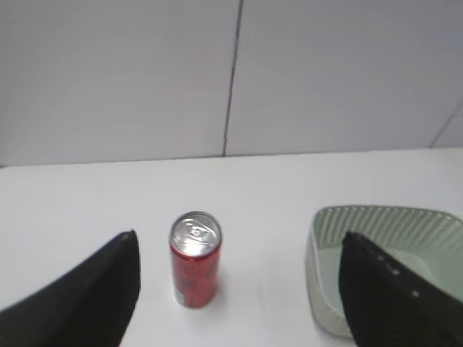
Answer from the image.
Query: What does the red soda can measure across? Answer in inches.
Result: Approximately 2.0in.
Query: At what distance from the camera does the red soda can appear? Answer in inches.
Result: About 14.2in.
